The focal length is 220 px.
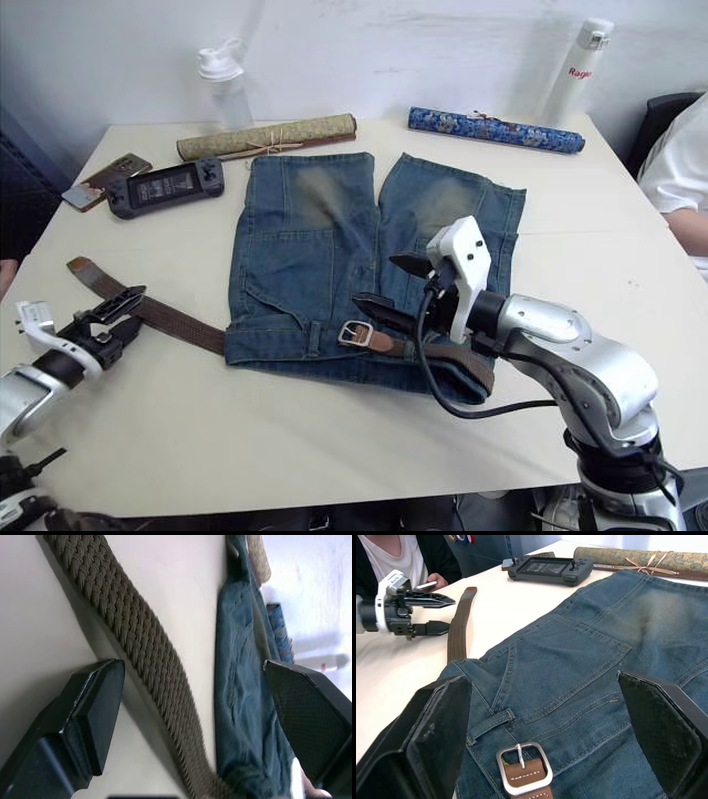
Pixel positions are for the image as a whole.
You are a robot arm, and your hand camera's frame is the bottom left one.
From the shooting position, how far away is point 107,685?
0.239ft

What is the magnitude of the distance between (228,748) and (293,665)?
0.130 meters

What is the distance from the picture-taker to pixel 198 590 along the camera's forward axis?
19.4cm

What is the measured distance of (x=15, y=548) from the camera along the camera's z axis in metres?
0.068

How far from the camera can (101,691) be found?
0.219ft

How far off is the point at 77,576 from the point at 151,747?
85mm

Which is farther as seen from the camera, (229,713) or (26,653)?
(229,713)

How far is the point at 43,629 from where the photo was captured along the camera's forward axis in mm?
73

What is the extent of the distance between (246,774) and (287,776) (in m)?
0.217

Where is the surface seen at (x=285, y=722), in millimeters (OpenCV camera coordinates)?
(43, 22, 83)

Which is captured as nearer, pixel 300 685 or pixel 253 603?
pixel 300 685

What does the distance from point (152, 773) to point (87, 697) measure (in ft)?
0.222

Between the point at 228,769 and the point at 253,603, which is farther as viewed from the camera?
the point at 253,603

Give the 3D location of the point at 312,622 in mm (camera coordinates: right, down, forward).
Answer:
(507, -157, 780)

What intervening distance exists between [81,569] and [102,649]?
3.1 cm

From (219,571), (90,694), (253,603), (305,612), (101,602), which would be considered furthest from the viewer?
(305,612)

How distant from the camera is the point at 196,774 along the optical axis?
133 millimetres

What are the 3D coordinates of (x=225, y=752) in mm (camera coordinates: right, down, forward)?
(45, 78, 191)

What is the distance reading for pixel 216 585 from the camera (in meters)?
0.246

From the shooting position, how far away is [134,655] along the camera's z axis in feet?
0.302

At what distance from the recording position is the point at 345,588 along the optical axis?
65.2 cm

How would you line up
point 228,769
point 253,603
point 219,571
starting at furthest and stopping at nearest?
1. point 253,603
2. point 219,571
3. point 228,769
